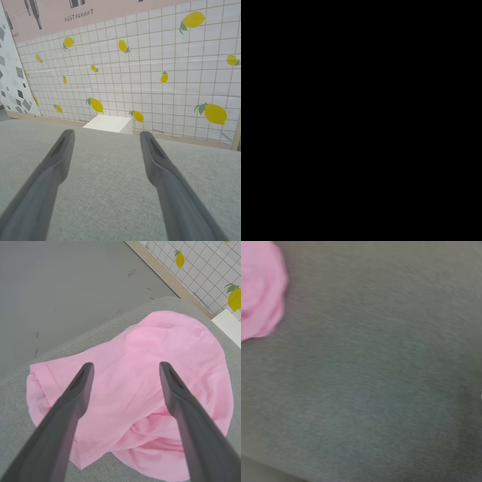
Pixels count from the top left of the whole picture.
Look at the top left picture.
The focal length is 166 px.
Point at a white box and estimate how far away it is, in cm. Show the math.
Pixel: (110, 124)
Opposite edges: (89, 121), (132, 126)
Span in pixels = sqrt((132 - 89)**2 + (126 - 121)**2) = 43 px
Actual span ~ 24.0 cm
Depth = focal length * actual span / span in pixels = 166 * 24.0 / 43 = 92.7 cm
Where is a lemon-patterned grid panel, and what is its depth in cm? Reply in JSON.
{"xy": [155, 66], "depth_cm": 70.7}
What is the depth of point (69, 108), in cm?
111.8
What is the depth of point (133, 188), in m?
0.213
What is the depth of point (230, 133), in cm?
66.2
